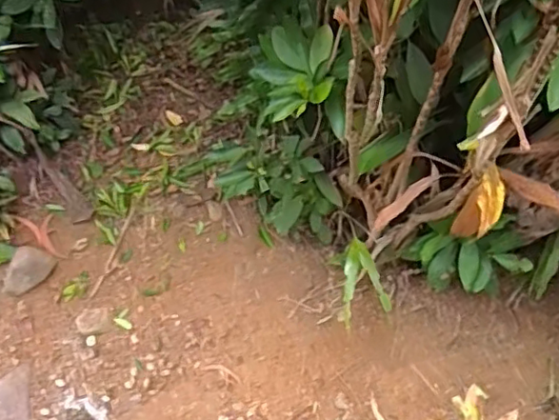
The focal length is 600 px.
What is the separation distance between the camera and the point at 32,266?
1438mm

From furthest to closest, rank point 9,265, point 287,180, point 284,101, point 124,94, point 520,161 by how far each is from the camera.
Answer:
point 124,94 → point 9,265 → point 287,180 → point 520,161 → point 284,101

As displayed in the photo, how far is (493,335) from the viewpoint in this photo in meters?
1.394

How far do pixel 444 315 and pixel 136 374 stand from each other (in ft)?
2.359

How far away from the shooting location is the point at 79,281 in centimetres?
145.0

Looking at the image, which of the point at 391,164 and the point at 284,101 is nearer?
the point at 284,101

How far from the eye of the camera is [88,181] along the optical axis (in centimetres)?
153.4

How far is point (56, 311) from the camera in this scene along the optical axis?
1420 mm

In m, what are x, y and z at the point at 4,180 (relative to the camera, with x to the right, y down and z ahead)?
(-0.635, -0.069, 1.379)

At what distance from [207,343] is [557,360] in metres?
0.802

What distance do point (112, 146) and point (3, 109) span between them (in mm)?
327

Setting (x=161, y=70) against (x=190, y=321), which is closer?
(x=190, y=321)

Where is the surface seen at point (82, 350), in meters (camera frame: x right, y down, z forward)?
(-0.452, 0.322, 1.383)

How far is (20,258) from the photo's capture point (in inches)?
56.71

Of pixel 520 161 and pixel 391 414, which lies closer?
pixel 520 161

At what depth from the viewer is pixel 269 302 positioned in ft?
4.687

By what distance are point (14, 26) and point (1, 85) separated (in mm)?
137

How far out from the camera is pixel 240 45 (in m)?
1.406

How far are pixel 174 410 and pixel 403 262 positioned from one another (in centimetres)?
61.9

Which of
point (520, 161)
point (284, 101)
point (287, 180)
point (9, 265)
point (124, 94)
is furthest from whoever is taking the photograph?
point (124, 94)

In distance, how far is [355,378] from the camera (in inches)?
53.80

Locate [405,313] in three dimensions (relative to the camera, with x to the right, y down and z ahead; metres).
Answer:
(0.292, 0.241, 1.412)

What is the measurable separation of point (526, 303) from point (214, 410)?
0.758m
